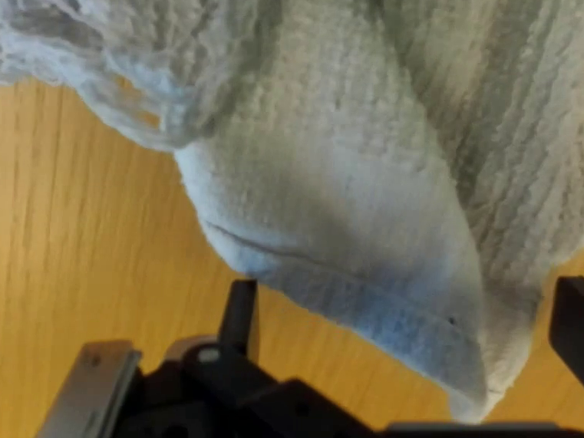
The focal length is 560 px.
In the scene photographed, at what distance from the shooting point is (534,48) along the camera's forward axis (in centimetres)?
13.9

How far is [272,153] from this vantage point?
0.449ft

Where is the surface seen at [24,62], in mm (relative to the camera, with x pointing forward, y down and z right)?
(136, -37, -63)

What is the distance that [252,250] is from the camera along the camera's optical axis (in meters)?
0.146

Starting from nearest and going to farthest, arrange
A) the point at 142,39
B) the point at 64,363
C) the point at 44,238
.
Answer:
the point at 142,39 → the point at 44,238 → the point at 64,363

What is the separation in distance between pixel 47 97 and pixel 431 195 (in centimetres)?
11.0

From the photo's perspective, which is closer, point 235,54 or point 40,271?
point 235,54

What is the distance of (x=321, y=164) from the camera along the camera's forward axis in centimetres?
13.7

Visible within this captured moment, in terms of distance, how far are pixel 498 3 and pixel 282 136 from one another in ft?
0.208

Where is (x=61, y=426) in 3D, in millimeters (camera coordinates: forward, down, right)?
(94, 35, -38)

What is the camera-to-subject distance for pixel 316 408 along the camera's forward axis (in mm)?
90

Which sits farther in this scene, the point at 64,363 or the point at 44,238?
the point at 64,363

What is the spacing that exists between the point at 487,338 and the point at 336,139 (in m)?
0.071

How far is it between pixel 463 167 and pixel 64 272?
13.1cm

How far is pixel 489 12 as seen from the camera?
0.141 metres

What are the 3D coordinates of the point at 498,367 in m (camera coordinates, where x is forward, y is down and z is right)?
(0.159, 0.043, 0.060)

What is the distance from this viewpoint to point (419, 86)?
14.6 centimetres

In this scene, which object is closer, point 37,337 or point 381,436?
point 381,436

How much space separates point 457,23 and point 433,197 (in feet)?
0.148

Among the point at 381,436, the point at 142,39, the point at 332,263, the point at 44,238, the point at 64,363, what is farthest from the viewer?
the point at 64,363

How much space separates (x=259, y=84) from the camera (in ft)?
0.431

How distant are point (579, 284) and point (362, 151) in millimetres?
70

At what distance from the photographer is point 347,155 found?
0.135 m
